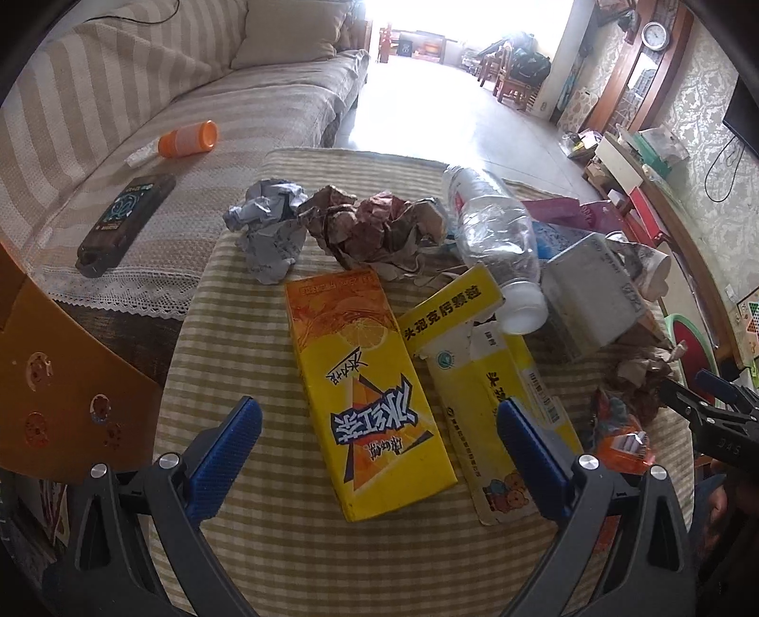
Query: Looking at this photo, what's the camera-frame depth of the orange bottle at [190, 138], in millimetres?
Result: I'd estimate 344 millimetres.
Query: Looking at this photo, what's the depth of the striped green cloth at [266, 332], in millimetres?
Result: I'd estimate 184 millimetres.
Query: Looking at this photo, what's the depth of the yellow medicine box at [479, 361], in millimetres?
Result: I'd estimate 157 millimetres.
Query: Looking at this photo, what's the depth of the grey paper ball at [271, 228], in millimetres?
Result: I'd estimate 180 millimetres.
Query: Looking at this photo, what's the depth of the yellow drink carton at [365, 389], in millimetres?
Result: I'd estimate 137 millimetres.
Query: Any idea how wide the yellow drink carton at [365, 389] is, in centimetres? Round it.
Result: Somewhere near 5 centimetres.
